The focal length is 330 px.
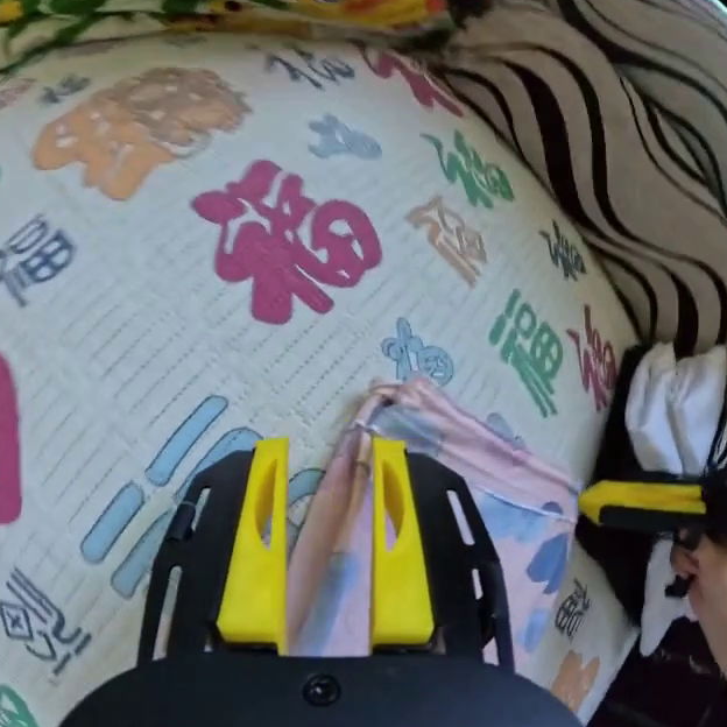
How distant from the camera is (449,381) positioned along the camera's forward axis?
0.729 ft

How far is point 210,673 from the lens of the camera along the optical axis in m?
0.034

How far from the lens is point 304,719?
0.097 feet

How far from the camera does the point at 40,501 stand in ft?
0.318

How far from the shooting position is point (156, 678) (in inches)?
1.21

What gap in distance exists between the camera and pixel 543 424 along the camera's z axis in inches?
10.40

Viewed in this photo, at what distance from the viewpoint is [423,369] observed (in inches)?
8.45

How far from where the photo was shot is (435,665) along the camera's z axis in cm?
4.0
